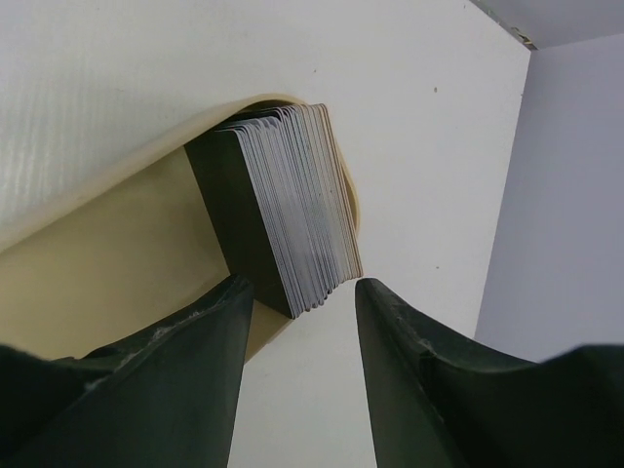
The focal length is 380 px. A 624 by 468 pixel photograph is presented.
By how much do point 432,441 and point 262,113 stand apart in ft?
0.413

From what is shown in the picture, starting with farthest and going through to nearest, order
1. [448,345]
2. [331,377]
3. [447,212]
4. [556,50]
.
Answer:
[556,50], [447,212], [331,377], [448,345]

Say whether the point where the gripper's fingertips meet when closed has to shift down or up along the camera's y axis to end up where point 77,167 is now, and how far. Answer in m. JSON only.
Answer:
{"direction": "up", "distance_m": 0.046}

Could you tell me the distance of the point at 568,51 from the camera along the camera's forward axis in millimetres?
372

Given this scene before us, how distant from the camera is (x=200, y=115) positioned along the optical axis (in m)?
0.183

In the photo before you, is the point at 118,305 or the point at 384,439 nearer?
the point at 384,439

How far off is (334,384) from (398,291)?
0.289ft

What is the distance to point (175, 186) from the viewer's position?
18.5 centimetres

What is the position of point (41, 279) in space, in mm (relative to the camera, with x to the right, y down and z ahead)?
(-112, 20, 158)

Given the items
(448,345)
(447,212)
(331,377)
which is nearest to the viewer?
(448,345)

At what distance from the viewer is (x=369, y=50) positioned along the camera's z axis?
246 millimetres

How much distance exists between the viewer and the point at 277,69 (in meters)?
0.209

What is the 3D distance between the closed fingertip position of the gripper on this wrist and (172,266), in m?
0.078

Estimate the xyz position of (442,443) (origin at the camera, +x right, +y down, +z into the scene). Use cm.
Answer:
(2.2, 3.4, 6.1)

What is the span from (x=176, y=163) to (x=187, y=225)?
31 mm

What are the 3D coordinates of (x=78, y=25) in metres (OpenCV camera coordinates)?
(-0.093, -0.082, 0.152)

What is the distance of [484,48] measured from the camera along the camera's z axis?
324 millimetres

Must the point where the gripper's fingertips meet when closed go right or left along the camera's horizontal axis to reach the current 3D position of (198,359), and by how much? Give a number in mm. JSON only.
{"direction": "left", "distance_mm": 20}

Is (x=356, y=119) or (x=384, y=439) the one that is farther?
(x=356, y=119)

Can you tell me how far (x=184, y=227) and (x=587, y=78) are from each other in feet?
1.291

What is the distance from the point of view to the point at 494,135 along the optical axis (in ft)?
1.173

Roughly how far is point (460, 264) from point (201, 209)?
26.1 cm

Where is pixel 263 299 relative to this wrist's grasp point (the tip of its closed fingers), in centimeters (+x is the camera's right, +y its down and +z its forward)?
(-2.0, 1.4, 3.6)

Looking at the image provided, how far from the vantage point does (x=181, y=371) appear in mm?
68

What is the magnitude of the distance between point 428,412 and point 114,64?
6.90 inches

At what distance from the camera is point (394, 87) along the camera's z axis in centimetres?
26.7

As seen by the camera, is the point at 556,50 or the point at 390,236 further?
the point at 556,50
